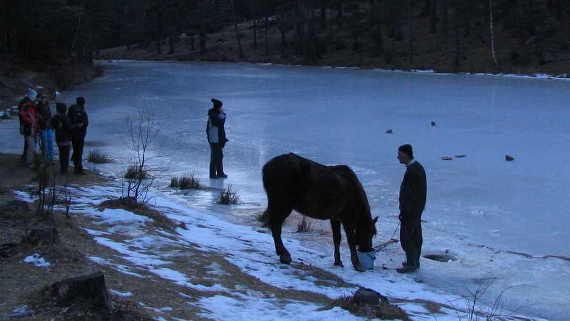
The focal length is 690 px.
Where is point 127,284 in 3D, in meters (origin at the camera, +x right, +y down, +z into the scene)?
(-1.36, 1.07, 5.92)

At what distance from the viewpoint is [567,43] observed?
40105 mm

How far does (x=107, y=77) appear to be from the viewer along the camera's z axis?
5214 centimetres

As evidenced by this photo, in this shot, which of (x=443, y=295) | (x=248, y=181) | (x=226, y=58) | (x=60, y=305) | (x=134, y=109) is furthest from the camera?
(x=226, y=58)

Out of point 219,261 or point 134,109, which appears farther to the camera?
point 134,109

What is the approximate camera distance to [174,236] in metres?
8.59

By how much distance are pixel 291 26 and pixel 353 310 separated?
62.4 metres

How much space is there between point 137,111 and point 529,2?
29803mm

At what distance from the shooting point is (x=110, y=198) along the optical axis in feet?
33.5

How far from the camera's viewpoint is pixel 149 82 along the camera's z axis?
43.5 metres

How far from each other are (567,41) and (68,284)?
134ft

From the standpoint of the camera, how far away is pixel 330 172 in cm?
810

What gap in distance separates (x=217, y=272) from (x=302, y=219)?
3938 mm

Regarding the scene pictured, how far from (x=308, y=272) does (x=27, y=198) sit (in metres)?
4.27

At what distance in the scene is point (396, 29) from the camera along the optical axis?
53.6 m

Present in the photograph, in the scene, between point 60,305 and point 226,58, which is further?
point 226,58

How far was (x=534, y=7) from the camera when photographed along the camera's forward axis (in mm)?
45566

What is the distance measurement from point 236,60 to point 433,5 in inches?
935

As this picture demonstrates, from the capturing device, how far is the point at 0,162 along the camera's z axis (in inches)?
530

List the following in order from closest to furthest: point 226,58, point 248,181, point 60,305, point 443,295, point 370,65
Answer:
point 60,305 < point 443,295 < point 248,181 < point 370,65 < point 226,58

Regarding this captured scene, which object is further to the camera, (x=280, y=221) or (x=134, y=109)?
(x=134, y=109)

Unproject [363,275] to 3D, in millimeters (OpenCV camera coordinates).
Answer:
(906, 1334, 7920)

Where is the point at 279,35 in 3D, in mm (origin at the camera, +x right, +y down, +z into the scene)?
(-617, -13950, 76876)
